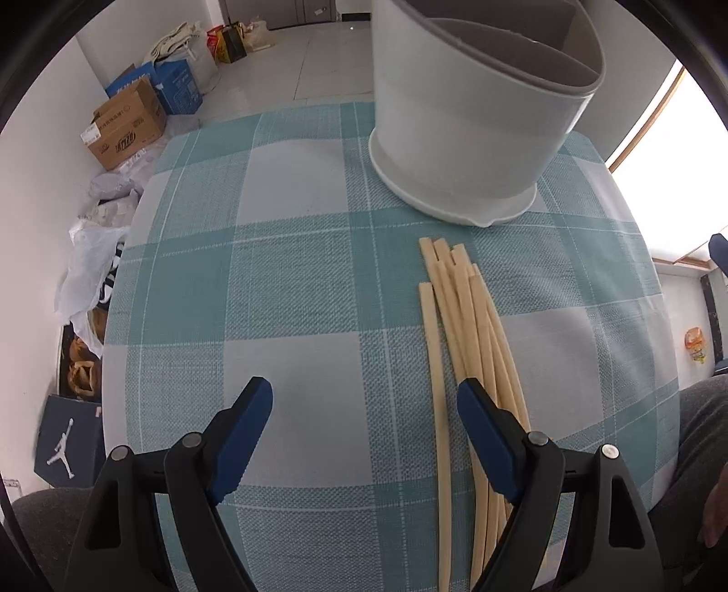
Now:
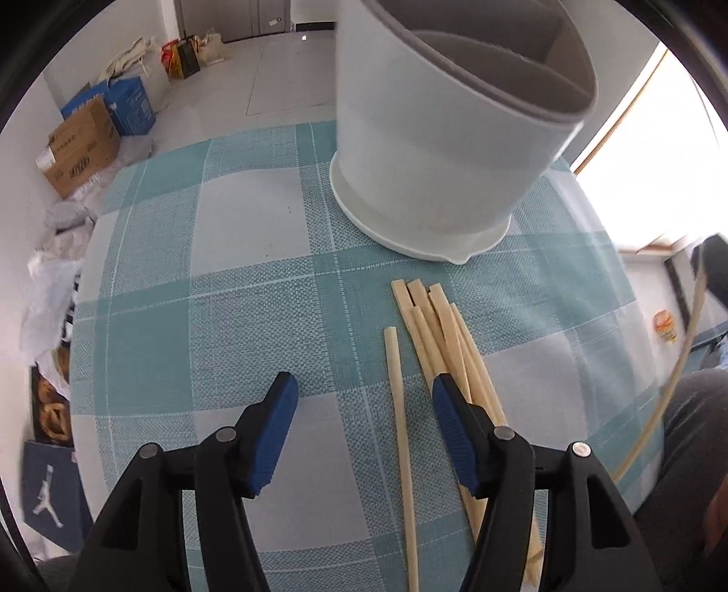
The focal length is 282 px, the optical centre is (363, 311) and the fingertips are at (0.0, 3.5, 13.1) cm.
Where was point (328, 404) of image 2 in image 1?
[350, 342]
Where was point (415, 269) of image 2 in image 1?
[443, 230]
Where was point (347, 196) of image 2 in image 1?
[383, 162]
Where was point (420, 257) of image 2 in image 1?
[448, 220]
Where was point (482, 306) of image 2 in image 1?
[503, 270]
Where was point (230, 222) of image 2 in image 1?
[276, 181]
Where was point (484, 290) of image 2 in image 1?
[507, 256]
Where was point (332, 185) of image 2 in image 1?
[370, 154]
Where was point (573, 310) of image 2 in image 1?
[595, 287]
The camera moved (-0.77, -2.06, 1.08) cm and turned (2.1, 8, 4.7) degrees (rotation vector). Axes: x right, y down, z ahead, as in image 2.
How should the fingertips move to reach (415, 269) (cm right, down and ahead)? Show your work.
Same point in image 1: (443, 230)
Lens distortion: too large to triangulate
Depth ≈ 14.8 cm
Right of the camera = (x - centre x) · depth / focal length = (415 - 363) · 14.8 / 282 = 2.7 cm
Down from the camera = (y - centre y) · depth / focal length = (269 - 311) · 14.8 / 282 = -2.2 cm
Offset = (right, down, depth) - fingertips = (2.7, -2.2, 14.8) - (0.0, 3.5, 13.1) = (2.7, -5.7, 1.7) cm
Between the fingers? no
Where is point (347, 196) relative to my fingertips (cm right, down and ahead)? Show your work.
Same point in image 1: (383, 162)
Lens distortion: too large to triangulate
Depth ≈ 13.7 cm
Right of the camera ≈ -0.8 cm
Down from the camera ≈ -6.0 cm
Offset = (right, down, depth) - fingertips = (-0.8, -6.0, 13.7) - (0.0, 3.5, 13.1) = (-0.8, -9.5, 0.6) cm
Between the fingers? no
